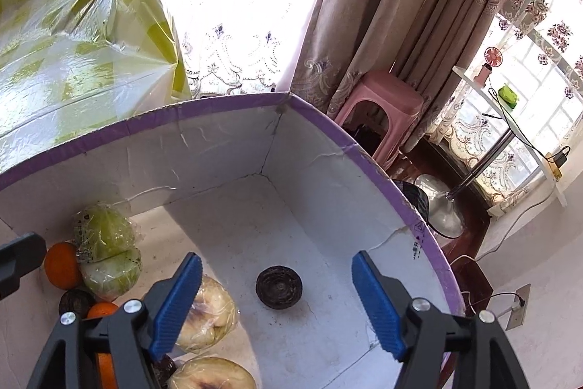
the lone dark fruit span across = 1.6 inches.
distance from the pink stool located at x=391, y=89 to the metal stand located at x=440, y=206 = 29.3 inches.
